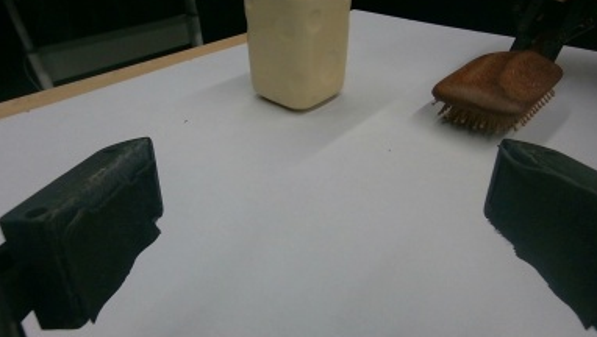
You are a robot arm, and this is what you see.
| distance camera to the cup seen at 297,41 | 11.7 in |
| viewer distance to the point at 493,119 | 12.1 in |
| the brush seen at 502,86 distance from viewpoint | 11.9 in |
